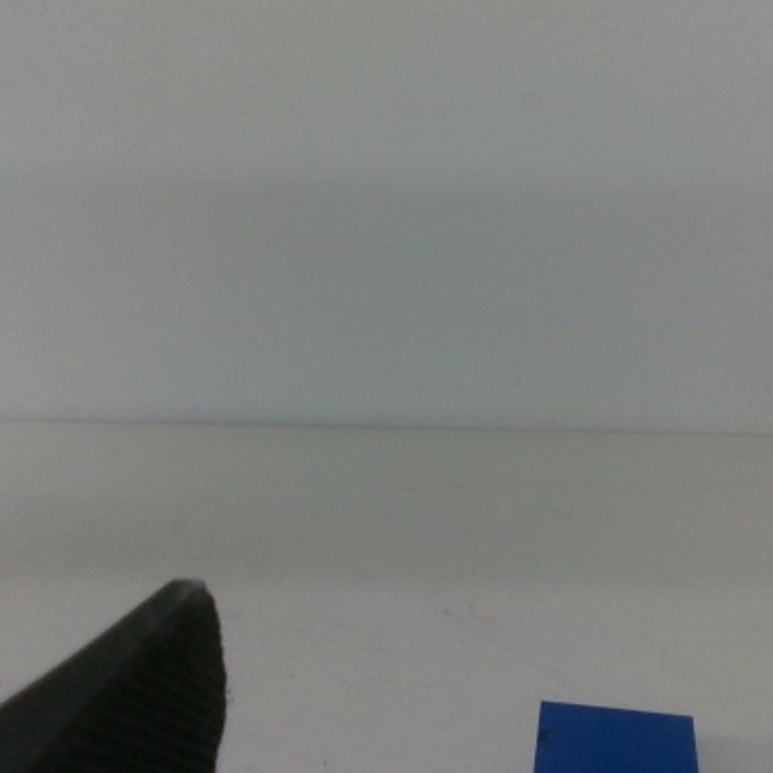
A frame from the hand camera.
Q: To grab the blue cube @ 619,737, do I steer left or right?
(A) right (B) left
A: A
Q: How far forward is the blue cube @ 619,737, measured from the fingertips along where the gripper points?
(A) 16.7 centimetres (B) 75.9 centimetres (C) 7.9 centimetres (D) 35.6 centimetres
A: A
